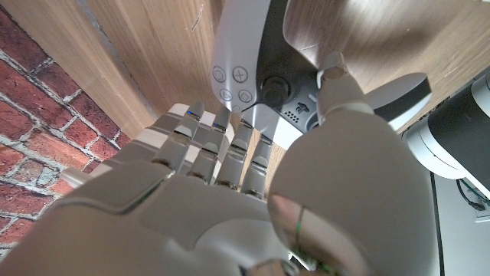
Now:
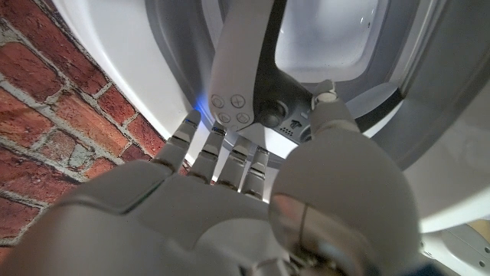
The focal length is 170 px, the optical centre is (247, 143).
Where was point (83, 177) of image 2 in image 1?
[49, 191]
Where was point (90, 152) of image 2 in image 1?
[56, 171]
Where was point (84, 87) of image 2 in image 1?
[52, 124]
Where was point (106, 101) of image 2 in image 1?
[71, 131]
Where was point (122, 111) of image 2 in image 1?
[86, 136]
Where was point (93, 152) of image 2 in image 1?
[57, 172]
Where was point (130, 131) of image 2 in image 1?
[92, 151]
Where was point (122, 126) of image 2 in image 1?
[85, 148]
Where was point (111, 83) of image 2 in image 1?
[76, 117]
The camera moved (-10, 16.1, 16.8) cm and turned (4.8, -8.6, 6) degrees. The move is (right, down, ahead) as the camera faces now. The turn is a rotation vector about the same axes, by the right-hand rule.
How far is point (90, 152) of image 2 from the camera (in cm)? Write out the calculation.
Match in image 1: (56, 171)
Lens distortion: small
Without the rotation = (56, 171) rotated by (-4.8, 8.6, -6) degrees = (107, 197)
Disparity in y = 197 - 152 = 45 px
Pixels from centre = 197 - 143 = 54 px
Depth = (focal length * move down - pixels from centre * move ahead) / disparity = (170 * 16.1 - 54 * 16.8) / 45 = (2737 - 907.2) / 45 = 1829.8 / 45 = 40.7 cm
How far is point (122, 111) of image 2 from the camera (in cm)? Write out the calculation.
Match in image 1: (86, 136)
Lens distortion: small
Without the rotation = (86, 136) rotated by (-4.8, 8.6, -6) degrees = (129, 164)
Disparity in y = 164 - 111 = 53 px
Pixels from centre = 164 - 143 = 21 px
Depth = (focal length * move down - pixels from centre * move ahead) / disparity = (170 * 16.1 - 21 * 16.8) / 53 = (2737 - 352.8) / 53 = 2384.2 / 53 = 45.0 cm
